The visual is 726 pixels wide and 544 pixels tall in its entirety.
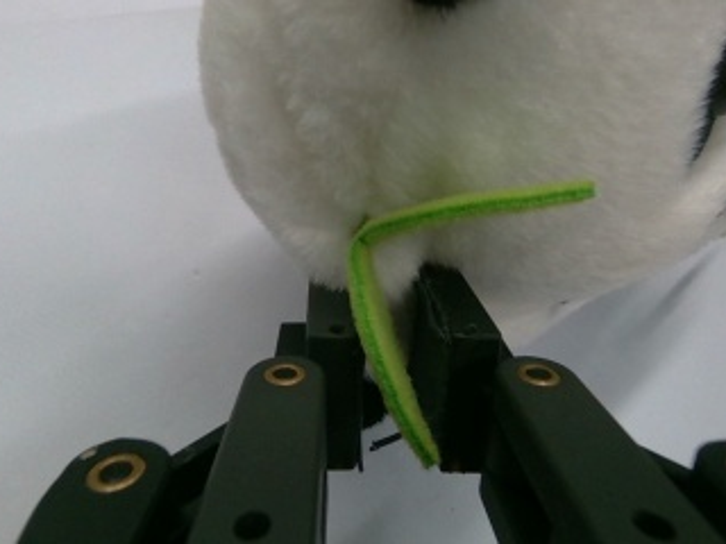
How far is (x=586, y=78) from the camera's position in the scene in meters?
0.096

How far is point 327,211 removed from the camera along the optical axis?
8.8 cm

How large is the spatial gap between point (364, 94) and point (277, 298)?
8.0 centimetres

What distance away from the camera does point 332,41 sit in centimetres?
8.7

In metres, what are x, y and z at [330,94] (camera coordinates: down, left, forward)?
(-0.034, 0.006, 0.093)

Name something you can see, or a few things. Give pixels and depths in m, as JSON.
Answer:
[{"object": "green strip", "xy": [382, 338], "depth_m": 0.083}]

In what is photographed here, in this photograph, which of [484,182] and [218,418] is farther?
[218,418]

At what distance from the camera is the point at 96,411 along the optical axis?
123mm

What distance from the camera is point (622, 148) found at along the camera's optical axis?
0.103 m

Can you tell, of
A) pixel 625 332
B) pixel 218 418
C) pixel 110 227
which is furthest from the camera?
pixel 625 332

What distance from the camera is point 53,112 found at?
0.605ft

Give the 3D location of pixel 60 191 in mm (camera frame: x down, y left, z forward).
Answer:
(-28, 104, 162)

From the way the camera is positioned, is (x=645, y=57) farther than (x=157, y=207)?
No

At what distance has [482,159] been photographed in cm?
8.6

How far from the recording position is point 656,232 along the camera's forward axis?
11.6 centimetres

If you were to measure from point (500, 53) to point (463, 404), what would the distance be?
66 mm

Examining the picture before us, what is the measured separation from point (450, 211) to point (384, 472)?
0.257ft

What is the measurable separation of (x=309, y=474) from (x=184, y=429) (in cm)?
8.5
